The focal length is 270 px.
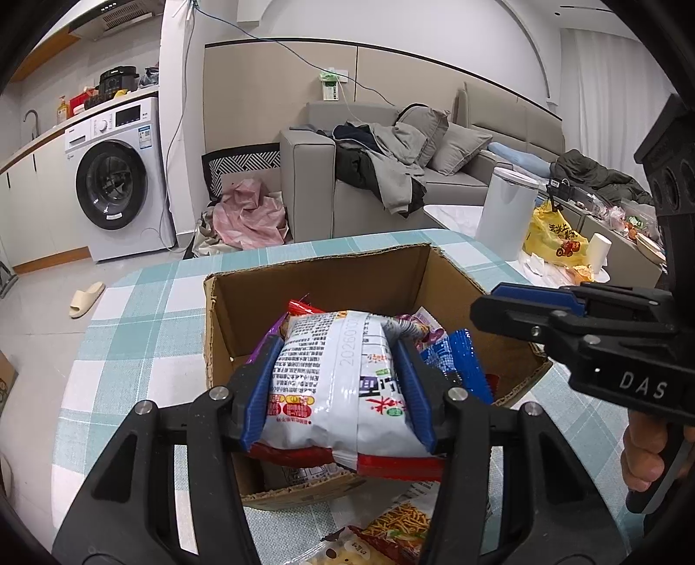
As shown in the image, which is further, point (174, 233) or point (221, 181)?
point (221, 181)

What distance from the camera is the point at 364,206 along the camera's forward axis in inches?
70.63

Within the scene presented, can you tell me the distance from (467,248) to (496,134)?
329.7 cm

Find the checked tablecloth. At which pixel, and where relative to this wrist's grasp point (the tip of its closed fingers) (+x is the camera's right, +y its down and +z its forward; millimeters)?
(143,313), offset (-326, 33, 222)

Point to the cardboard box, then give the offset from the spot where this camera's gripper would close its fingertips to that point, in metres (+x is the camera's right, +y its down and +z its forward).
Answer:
(313, 278), offset (-0.027, -0.029, 0.138)

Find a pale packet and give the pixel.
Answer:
(343,552)

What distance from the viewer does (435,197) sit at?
1.867 metres

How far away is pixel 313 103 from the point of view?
2.073 m

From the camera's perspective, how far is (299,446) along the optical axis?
7.6 centimetres

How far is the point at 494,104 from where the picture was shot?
255.1 cm

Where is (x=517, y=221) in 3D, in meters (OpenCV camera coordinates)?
(0.596, -0.173, 0.741)

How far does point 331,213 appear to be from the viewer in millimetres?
1711

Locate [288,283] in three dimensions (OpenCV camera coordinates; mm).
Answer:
(-51, 10, 261)

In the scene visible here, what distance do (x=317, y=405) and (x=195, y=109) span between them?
7.313 ft

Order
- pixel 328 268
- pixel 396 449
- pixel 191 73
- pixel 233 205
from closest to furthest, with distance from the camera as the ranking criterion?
pixel 396 449 < pixel 328 268 < pixel 191 73 < pixel 233 205

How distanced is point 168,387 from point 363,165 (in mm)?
1643

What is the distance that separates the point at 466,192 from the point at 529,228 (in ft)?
3.646

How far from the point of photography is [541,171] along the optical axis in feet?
7.324

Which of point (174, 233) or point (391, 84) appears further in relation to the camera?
point (391, 84)

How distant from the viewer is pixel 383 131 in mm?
1974
